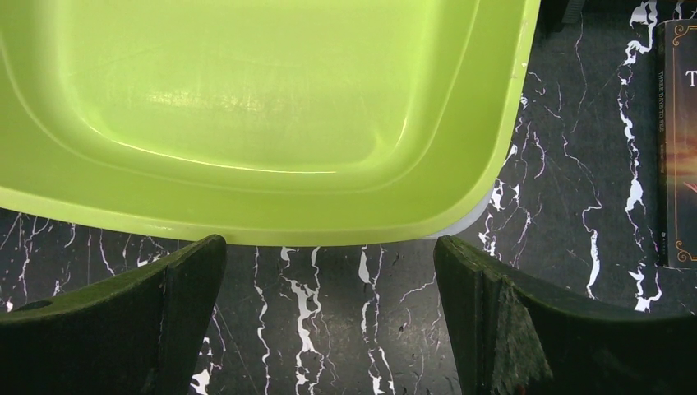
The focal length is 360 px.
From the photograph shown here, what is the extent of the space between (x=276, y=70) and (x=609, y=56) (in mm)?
289

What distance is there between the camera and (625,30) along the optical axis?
1.012 feet

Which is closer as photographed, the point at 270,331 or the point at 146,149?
the point at 146,149

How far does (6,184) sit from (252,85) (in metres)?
0.134

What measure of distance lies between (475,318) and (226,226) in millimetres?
111

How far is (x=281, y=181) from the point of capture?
0.758 ft

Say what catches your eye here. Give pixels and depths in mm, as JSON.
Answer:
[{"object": "green tub", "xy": [271, 99], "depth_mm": 232}]

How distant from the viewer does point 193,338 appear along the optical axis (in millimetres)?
116

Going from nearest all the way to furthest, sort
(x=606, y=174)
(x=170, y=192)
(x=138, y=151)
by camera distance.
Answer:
(x=170, y=192)
(x=138, y=151)
(x=606, y=174)

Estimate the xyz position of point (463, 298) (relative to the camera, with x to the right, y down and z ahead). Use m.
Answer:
(0.037, 0.031, 0.114)

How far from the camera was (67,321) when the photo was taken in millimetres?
63

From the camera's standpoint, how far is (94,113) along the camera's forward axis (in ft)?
0.682

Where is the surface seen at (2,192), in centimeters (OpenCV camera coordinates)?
(-13.8, -0.3, 14.0)

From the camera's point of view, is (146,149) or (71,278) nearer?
(146,149)

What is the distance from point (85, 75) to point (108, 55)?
0.058 feet

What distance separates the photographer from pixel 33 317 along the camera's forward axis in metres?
0.061

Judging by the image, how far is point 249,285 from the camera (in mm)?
310

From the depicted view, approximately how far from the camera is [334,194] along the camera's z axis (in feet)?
0.749
